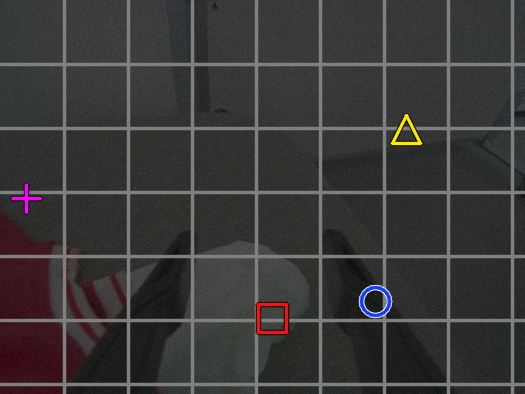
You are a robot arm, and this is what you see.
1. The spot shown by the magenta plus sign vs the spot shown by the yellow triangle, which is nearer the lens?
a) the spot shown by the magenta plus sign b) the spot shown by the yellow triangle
a)
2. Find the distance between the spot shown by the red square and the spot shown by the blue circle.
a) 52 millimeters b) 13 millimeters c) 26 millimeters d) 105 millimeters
d)
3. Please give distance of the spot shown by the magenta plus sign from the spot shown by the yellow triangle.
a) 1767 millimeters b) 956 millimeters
b)
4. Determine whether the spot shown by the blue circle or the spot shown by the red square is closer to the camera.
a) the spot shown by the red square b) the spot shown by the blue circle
b)
